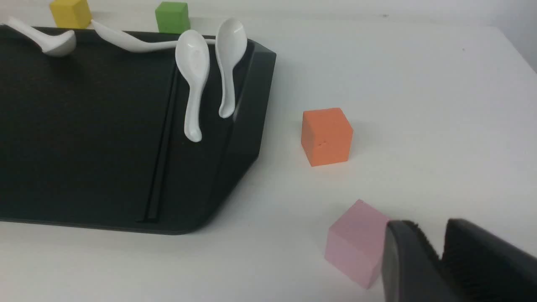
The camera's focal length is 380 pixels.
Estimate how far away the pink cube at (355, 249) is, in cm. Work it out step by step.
Physical size ≈ 4.8 cm
Endpoints: (341, 271), (379, 212)
Size in pixels = √((379 - 341)² + (271 - 212)²) = 70 px
Distance = focal length × physical size / size in pixels = 380 × 4.8 / 70 = 26.1 cm
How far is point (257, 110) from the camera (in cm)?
37.2
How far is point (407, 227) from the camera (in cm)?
10.3
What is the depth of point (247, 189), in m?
0.32
